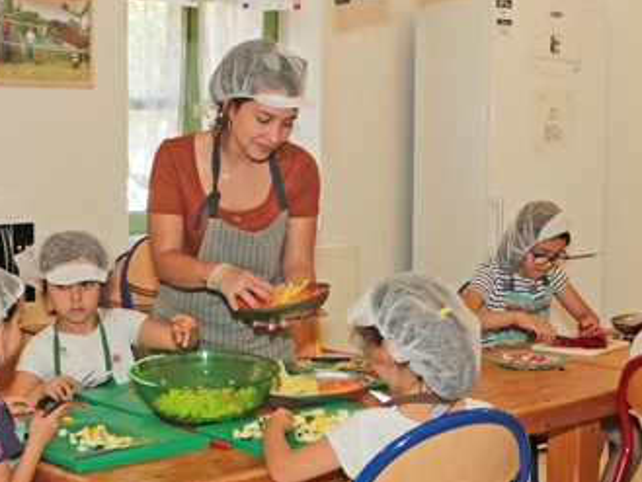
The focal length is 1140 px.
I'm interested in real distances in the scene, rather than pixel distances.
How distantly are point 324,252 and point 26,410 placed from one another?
270cm

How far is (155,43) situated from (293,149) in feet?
6.64

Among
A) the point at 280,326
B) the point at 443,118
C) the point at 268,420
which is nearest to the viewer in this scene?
the point at 268,420

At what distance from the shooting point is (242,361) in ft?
8.53

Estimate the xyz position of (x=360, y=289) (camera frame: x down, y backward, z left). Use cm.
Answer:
(23, -527, -18)

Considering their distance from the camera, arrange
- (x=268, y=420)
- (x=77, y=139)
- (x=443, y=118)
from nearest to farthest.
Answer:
1. (x=268, y=420)
2. (x=77, y=139)
3. (x=443, y=118)

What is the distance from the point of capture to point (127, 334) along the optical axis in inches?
117

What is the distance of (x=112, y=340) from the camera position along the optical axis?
295cm

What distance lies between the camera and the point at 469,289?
378 cm

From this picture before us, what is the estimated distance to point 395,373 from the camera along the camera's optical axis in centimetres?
214

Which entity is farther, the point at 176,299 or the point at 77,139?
the point at 77,139

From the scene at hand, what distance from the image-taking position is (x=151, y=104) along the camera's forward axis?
4.88 m

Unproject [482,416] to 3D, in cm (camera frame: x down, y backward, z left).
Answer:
(31, -199, -28)

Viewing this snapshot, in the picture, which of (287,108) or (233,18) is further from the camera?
(233,18)

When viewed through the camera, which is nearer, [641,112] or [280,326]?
[280,326]

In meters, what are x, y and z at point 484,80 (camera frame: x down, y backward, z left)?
(-0.70, -4.93, -0.71)

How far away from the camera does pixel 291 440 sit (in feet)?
7.14

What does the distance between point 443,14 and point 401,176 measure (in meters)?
0.82

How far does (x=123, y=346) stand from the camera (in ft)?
9.77

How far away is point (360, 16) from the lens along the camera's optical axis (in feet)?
17.0

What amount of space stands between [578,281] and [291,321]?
2874 millimetres

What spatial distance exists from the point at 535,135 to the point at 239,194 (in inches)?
95.8

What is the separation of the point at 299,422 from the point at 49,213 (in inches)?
89.5
